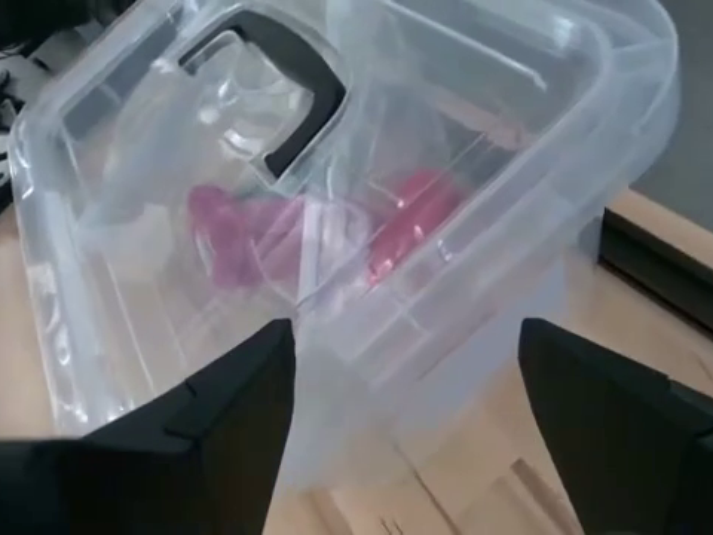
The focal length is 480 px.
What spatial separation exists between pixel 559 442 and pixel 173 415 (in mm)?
68

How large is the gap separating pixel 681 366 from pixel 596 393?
173 mm

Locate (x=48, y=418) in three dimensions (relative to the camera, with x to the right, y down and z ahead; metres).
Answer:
(-0.246, 0.120, 0.384)

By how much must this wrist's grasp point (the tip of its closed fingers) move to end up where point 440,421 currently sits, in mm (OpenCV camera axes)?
(32, 62, 141)

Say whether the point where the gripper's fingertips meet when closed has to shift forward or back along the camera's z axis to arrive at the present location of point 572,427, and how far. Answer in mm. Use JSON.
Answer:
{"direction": "back", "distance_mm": 25}

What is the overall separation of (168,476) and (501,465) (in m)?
0.211

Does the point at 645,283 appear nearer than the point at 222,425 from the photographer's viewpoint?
No

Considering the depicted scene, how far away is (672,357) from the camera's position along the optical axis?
0.701ft

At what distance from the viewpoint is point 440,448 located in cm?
24.4

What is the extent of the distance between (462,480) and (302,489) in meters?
0.091

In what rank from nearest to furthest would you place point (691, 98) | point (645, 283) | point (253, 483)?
point (253, 483) → point (645, 283) → point (691, 98)

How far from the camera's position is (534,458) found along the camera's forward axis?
0.733ft

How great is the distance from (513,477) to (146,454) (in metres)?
0.216

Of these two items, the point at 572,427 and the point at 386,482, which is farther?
the point at 386,482

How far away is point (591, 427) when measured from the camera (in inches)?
3.09

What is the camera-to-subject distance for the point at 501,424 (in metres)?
0.236

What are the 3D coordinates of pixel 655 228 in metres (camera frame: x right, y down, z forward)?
(0.152, -0.020, 0.241)

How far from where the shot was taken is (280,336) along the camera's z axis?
0.093 m

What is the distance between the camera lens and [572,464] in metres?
0.085

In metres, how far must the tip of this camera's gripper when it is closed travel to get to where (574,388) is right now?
0.037

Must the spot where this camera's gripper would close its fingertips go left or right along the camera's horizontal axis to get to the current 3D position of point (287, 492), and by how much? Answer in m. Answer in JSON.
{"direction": "left", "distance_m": 0.051}

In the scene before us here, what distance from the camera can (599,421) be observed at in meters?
0.076

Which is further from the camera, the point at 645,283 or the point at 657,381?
the point at 645,283

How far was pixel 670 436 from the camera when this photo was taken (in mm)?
61

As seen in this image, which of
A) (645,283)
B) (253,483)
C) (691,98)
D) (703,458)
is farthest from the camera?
(691,98)

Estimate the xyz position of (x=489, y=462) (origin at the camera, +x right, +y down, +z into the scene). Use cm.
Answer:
(6.4, 9.4, 23.1)
